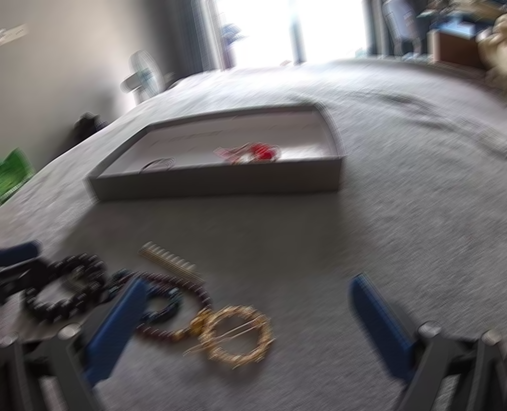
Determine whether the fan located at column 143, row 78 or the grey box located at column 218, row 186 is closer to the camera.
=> the grey box
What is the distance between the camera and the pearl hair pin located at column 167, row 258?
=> 18.3 cm
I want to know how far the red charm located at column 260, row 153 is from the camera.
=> 27.9 cm
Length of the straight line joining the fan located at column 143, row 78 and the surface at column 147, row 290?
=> 191.0 cm
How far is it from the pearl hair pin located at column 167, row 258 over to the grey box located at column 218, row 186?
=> 8.8 cm
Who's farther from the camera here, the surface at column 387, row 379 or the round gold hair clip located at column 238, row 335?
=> the round gold hair clip located at column 238, row 335
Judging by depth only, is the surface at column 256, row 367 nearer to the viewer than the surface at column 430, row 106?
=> yes
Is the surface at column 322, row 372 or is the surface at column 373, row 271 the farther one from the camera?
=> the surface at column 373, row 271
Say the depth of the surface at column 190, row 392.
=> 10.2 cm
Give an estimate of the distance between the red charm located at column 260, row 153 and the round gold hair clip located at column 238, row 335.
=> 20.1 cm
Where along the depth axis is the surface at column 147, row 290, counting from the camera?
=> 10.7 cm
